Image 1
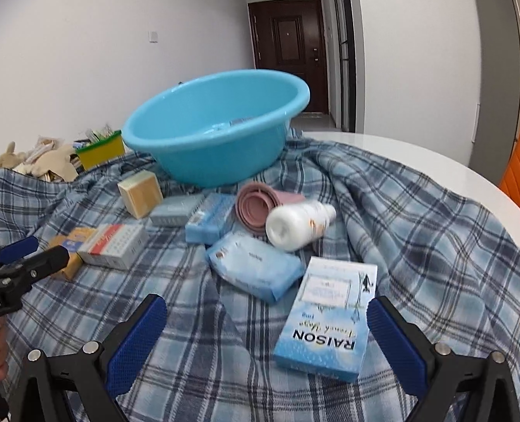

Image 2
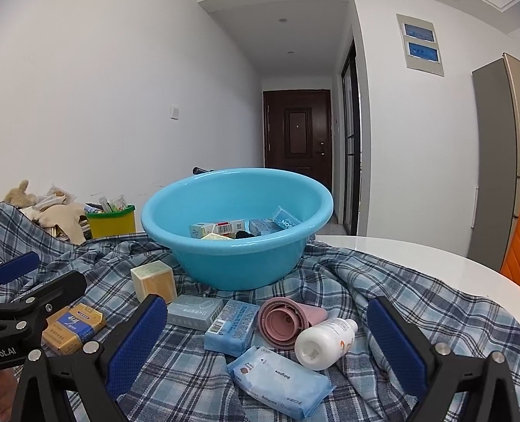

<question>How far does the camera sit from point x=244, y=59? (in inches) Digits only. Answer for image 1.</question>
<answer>118</answer>
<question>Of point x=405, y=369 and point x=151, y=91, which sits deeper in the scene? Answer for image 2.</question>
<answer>point x=151, y=91</answer>
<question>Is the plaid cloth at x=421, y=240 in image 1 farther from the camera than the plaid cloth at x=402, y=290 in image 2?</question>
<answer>no</answer>
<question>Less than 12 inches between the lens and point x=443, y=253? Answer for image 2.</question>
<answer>no</answer>
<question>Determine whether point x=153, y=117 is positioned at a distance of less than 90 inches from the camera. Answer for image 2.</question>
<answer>yes</answer>
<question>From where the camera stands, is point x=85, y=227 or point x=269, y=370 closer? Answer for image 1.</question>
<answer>point x=269, y=370</answer>
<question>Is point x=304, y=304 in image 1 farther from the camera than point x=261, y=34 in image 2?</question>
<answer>no</answer>
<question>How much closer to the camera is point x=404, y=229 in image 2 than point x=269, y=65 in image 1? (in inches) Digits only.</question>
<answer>82</answer>
